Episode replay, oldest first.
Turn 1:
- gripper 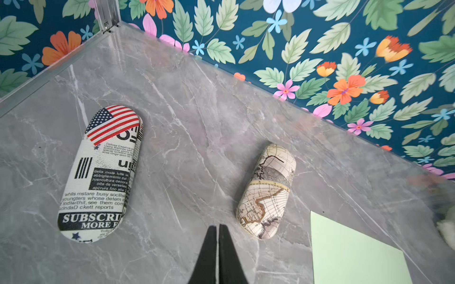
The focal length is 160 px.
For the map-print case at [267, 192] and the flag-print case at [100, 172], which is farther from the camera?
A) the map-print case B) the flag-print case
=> A
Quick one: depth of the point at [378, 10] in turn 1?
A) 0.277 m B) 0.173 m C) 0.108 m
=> A
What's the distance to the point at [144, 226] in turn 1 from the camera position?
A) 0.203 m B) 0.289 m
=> A
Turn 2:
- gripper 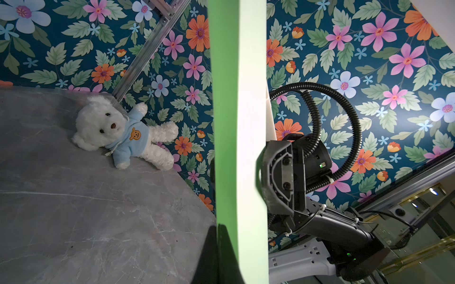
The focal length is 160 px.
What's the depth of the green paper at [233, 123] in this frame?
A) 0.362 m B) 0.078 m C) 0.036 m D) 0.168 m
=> B
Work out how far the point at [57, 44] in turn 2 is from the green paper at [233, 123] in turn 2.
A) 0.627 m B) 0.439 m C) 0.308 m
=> A
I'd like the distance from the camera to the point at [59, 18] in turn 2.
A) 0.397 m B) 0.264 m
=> A
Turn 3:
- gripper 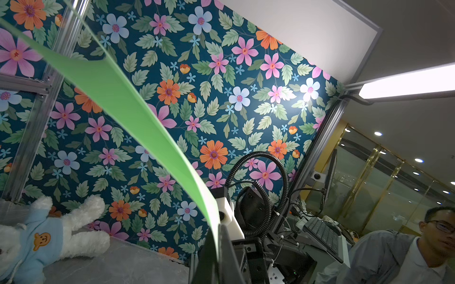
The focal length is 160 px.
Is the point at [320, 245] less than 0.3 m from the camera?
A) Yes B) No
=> B
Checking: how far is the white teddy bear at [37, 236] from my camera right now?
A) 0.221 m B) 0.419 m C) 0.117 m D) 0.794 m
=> B
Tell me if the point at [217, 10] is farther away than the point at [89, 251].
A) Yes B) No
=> A
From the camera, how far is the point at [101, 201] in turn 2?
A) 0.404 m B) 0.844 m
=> A
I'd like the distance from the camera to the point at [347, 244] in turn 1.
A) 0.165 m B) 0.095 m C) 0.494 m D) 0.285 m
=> D
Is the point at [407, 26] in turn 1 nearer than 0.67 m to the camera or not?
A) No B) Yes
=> B
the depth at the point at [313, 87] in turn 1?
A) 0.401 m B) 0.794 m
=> A
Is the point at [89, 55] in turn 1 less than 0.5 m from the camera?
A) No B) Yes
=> B
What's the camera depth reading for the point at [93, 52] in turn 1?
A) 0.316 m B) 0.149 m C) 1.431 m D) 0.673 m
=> A
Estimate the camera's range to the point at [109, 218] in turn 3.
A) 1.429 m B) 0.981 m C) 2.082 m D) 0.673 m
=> D
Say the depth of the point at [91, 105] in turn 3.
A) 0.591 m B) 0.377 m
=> A
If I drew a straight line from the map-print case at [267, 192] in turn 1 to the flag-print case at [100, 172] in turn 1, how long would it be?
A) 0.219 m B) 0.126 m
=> A
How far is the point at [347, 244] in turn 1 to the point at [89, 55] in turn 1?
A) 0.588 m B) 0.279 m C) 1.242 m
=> A
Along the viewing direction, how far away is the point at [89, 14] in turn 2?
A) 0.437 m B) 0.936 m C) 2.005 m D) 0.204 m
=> A
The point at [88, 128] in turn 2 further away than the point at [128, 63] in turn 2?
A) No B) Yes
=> A
